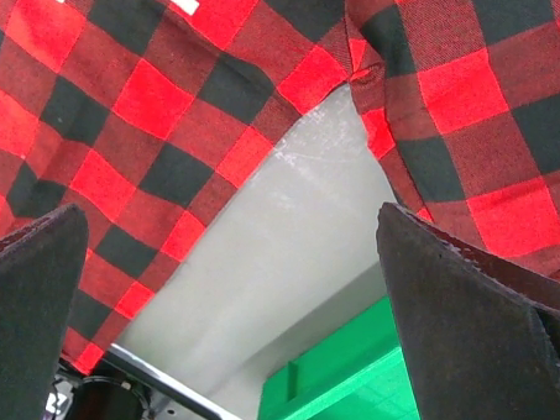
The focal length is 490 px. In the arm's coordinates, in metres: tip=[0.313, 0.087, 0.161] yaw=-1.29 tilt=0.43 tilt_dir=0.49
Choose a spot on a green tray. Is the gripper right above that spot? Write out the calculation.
Green tray: at (346, 388)
Where the gripper would land: (257, 72)
Offset right in the picture ~ 0.065 m
Offset up in the picture ~ -0.193 m
Picture right, in the arm's axes = (cos(yaw), sin(yaw)) = (cos(-1.29), sin(-1.29)) = (0.277, -0.961)
Picture up, in the arm's axes = (-sin(yaw), cos(yaw)) = (0.961, 0.277)
Move = offset right * picture right + offset up * picture up = 0.065 * (0.277, -0.961) + (-0.193) * (0.961, 0.277) = (-0.167, -0.116) m
New position = tip + move = (0.313, 0.087) + (-0.167, -0.116) = (0.146, -0.029) m
Length of the move = sqrt((-0.167)**2 + (-0.116)**2) = 0.203 m
Lined up (within 0.02 m)? 0.203 >= 0.02, so no
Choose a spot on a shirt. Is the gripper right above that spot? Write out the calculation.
Shirt: at (93, 26)
Where the gripper would land: (257, 72)
Offset right in the picture ~ -0.094 m
Offset up in the picture ~ 0.023 m
Picture right, in the arm's axes = (cos(yaw), sin(yaw)) = (cos(-1.29), sin(-1.29)) = (0.277, -0.961)
Picture up, in the arm's axes = (-sin(yaw), cos(yaw)) = (0.961, 0.277)
Move = offset right * picture right + offset up * picture up = -0.094 * (0.277, -0.961) + 0.023 * (0.961, 0.277) = (-0.004, 0.097) m
New position = tip + move = (0.313, 0.087) + (-0.004, 0.097) = (0.309, 0.184) m
Length of the move = sqrt((-0.004)**2 + 0.097**2) = 0.097 m
Lined up (within 0.02 m)? 0.097 >= 0.02, so no
